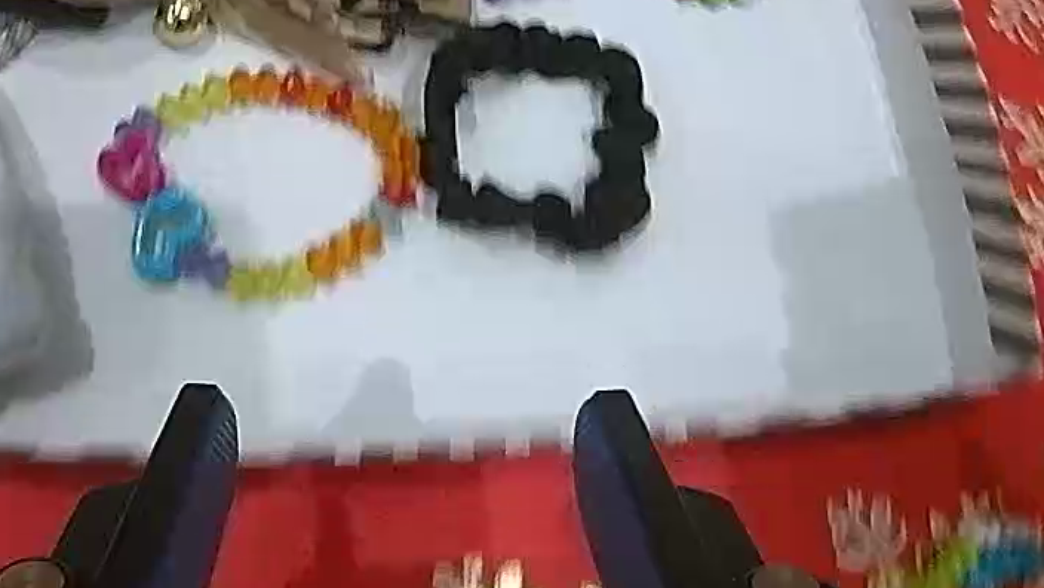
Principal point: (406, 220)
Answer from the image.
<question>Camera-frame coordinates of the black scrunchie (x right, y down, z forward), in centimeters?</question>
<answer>5.3, 0.1, 22.0</answer>
